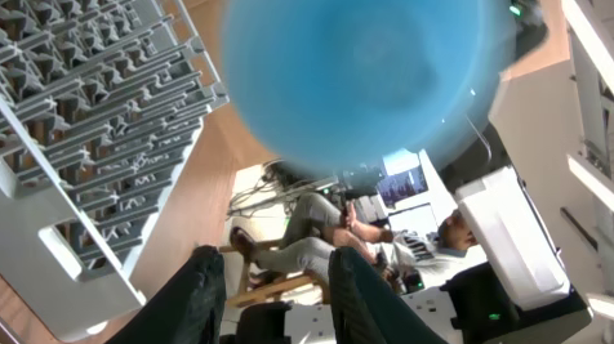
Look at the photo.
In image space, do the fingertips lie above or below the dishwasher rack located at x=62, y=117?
below
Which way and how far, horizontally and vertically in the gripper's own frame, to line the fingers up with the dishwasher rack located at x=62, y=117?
239 mm left, then 133 mm down
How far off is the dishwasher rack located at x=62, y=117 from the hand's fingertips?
approx. 445 mm
